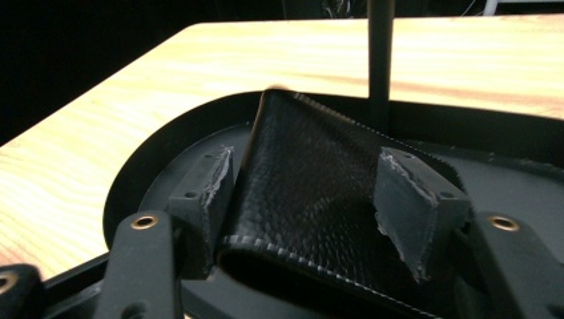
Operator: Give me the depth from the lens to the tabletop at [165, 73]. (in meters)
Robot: about 0.374 meters
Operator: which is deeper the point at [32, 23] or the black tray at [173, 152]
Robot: the point at [32, 23]
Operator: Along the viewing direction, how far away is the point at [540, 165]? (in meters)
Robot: about 0.157 meters
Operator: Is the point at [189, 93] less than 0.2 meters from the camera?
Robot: no
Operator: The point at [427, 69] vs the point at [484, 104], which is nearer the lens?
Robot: the point at [484, 104]
